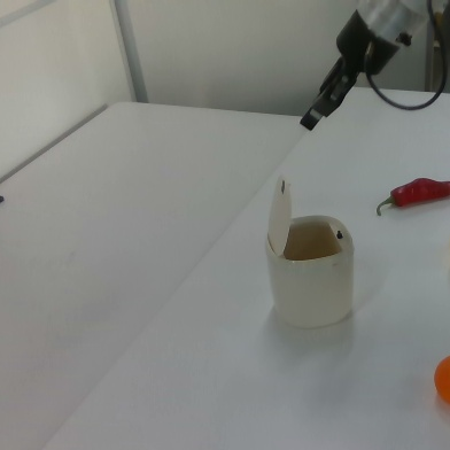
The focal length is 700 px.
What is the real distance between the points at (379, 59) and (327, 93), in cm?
7.9
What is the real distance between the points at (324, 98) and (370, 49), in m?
0.085
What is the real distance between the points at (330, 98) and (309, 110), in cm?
8.4
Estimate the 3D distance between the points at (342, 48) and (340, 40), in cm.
1.2
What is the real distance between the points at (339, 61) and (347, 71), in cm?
5.0
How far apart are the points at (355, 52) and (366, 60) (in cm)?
1.8
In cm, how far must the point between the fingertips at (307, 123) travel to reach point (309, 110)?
2.6
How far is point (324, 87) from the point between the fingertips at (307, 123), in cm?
7.4
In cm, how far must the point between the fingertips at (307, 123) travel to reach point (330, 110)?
7.8
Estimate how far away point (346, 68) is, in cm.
91.2
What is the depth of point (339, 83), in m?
0.921
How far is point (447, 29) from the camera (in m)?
0.778
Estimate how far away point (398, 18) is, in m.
0.850
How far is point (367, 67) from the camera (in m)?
0.908
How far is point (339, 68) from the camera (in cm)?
93.8
